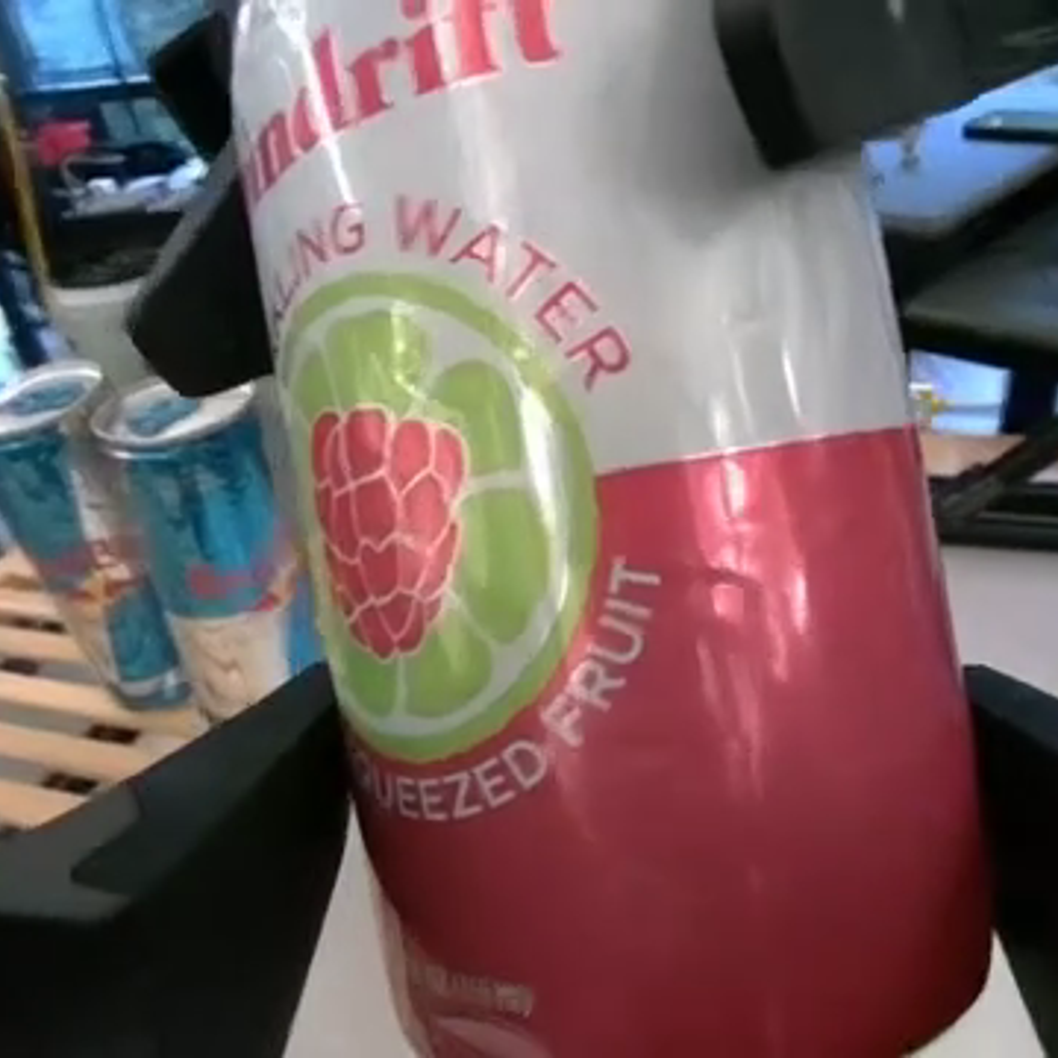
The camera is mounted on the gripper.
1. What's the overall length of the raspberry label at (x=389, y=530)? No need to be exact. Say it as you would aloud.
four centimetres
